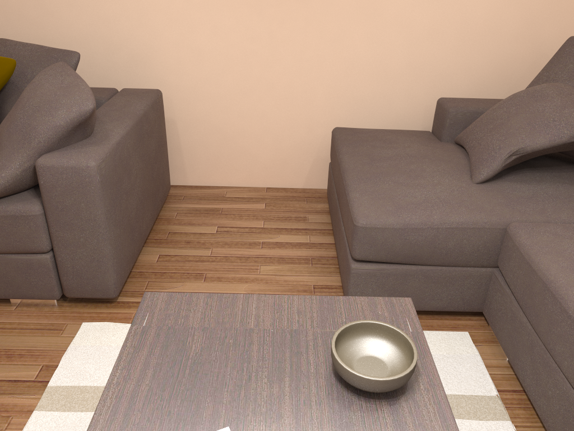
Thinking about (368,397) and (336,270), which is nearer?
(368,397)

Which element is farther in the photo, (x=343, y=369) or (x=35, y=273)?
(x=35, y=273)

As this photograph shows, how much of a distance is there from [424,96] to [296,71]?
0.88 metres

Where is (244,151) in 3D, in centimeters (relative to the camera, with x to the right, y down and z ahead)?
(-30, -46, 353)

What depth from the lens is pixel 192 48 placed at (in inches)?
126

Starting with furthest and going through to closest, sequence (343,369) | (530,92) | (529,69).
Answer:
(529,69)
(530,92)
(343,369)

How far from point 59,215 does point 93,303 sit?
20.1 inches

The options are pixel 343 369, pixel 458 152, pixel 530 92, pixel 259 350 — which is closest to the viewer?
pixel 343 369

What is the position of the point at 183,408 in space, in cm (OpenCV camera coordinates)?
(-25, 46, 119)

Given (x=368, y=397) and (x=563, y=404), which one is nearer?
(x=368, y=397)

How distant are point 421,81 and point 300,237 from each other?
133 centimetres

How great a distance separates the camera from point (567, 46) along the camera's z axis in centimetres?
275

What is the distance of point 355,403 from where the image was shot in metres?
1.22

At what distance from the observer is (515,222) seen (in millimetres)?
2107

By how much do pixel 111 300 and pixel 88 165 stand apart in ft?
2.44

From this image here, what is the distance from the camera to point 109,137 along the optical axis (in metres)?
2.29

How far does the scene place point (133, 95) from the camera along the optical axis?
116 inches

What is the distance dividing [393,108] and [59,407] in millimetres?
2630

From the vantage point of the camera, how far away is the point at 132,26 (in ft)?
10.3

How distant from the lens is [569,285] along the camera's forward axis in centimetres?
170

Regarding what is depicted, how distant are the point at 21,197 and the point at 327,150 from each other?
202 cm

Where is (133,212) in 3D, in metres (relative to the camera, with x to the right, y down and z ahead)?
(-0.79, -0.02, 2.54)

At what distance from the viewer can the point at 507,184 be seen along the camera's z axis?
237cm
